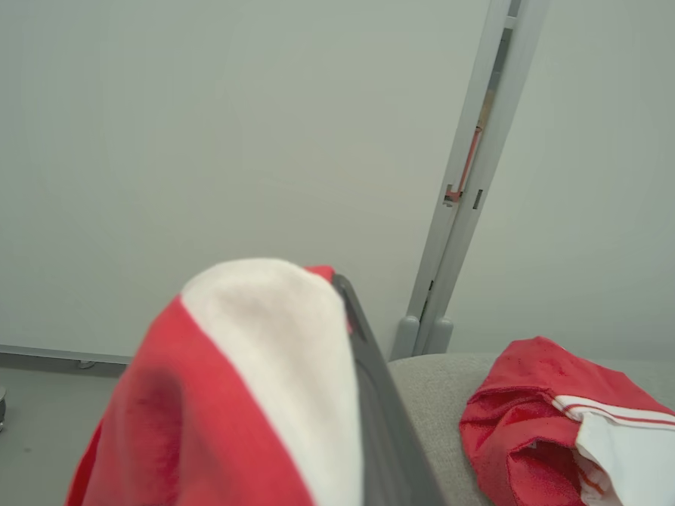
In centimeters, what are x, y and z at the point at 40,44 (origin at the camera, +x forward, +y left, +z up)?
(48.9, 42.5, 30.0)

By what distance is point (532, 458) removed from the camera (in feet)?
0.884

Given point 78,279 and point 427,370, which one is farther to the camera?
point 78,279

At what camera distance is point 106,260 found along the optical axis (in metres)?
0.636

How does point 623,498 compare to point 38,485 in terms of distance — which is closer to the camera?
point 623,498

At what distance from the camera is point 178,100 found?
545 mm

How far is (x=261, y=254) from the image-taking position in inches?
26.02

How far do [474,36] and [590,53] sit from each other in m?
0.184

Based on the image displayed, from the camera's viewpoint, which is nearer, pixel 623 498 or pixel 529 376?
pixel 623 498

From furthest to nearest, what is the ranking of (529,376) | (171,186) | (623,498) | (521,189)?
(521,189)
(171,186)
(529,376)
(623,498)

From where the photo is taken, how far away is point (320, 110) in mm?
576

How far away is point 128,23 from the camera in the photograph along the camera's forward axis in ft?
1.619

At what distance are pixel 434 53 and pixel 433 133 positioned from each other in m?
0.116

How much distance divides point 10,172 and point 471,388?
746 mm

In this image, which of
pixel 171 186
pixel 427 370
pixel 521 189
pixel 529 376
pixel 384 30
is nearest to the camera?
pixel 529 376

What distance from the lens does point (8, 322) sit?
666 millimetres

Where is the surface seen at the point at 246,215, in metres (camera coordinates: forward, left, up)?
(0.631, 0.156, 0.064)

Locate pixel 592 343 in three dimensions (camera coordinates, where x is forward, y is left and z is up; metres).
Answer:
(0.816, -0.542, -0.193)

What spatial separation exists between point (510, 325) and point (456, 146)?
0.393 m

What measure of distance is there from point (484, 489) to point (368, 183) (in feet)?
1.505

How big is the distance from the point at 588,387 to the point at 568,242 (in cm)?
48.2

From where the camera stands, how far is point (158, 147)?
0.569m

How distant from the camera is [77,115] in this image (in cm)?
53.6
